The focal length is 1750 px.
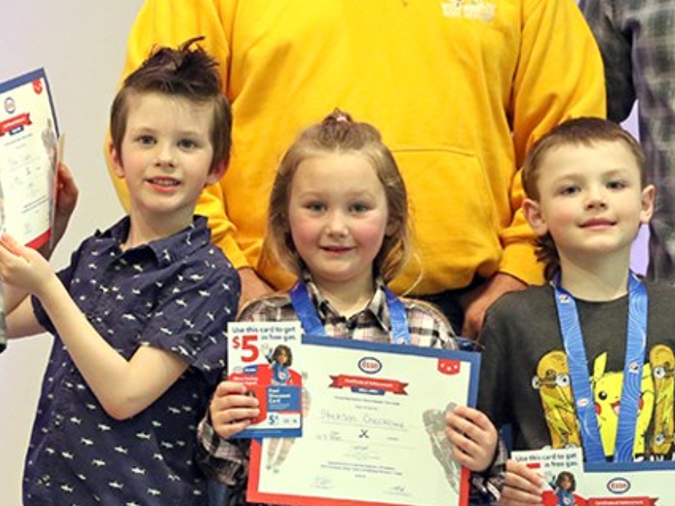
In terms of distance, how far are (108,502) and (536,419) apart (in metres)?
0.66

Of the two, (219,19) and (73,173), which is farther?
(73,173)

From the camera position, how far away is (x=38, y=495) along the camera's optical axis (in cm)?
259

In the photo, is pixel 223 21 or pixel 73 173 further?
pixel 73 173

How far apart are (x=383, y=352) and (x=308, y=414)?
0.46ft

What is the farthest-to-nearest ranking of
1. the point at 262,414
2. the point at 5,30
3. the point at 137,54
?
the point at 5,30 → the point at 137,54 → the point at 262,414

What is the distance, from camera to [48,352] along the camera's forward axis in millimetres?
3804

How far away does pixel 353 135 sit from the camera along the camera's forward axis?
2.65 metres

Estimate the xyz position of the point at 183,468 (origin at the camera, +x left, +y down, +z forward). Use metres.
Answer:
(0.23, 0.32, 2.60)

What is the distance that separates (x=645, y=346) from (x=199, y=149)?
0.74 metres

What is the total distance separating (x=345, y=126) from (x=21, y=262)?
54 centimetres

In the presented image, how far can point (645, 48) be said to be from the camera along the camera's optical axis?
3.18 meters

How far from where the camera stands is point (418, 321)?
2648 millimetres

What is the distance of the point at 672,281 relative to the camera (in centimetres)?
313

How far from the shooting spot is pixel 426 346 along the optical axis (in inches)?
102

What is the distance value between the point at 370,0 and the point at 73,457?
95 cm

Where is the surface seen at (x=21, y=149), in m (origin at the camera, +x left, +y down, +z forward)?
(0.46, -0.15, 2.55)

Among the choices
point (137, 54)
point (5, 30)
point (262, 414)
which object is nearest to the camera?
point (262, 414)

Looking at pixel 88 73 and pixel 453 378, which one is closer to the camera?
pixel 453 378

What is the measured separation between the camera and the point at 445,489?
8.32 ft

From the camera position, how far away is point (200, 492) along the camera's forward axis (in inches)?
103

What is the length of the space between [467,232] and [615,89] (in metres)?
0.56

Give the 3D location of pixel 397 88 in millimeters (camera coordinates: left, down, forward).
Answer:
(-102, -279, 2952)
